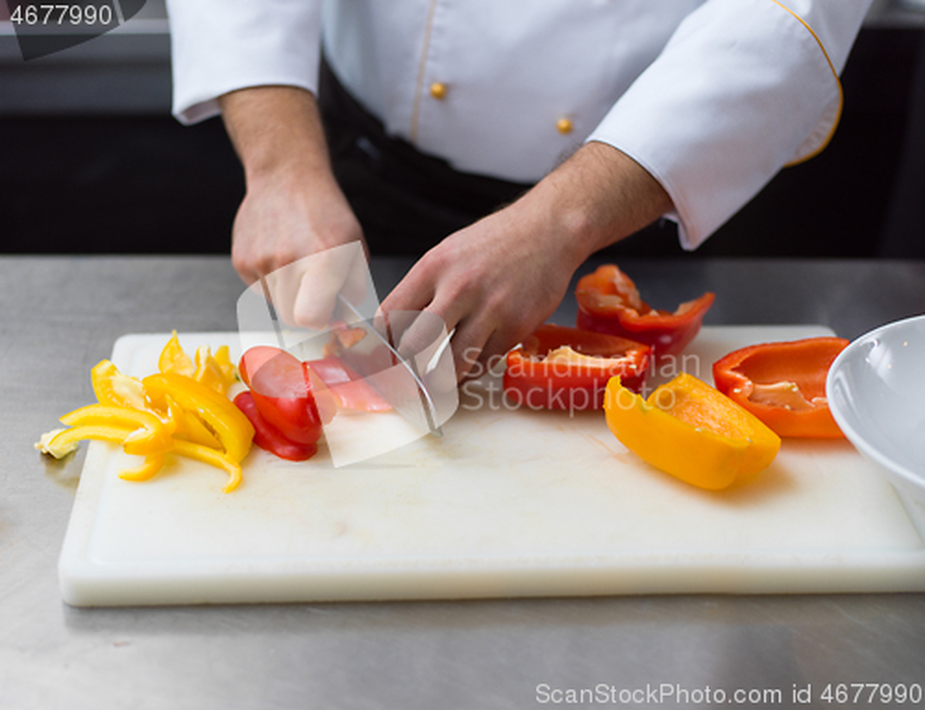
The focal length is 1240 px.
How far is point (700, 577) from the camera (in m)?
0.631
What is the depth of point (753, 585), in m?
0.633
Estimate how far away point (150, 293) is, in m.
0.897
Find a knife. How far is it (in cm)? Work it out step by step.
Position in the image: (387, 368)
Edges: (337, 296), (439, 435)
Apparent size = √((439 − 337)² + (435 − 296)²) = 172 px
Real size ≈ 10.0 cm
Distance = focal length × real size / apparent size = 1240 × 10.0 / 172 = 72.1 cm
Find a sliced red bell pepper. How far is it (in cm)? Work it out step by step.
Position in the image: (572, 368)
Edges: (505, 376), (648, 357)
Apparent size = √((648 − 505)² + (376 − 357)²) = 144 px
Real size ≈ 8.4 cm
Distance = focal length × real size / apparent size = 1240 × 8.4 / 144 = 72.3 cm
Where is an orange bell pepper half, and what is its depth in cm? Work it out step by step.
Position in the image: (690, 431)
Edges: (604, 403), (774, 457)
Apparent size = √((774 − 604)² + (457 − 403)²) = 178 px
Real size ≈ 9.6 cm
Distance = focal length × real size / apparent size = 1240 × 9.6 / 178 = 66.9 cm
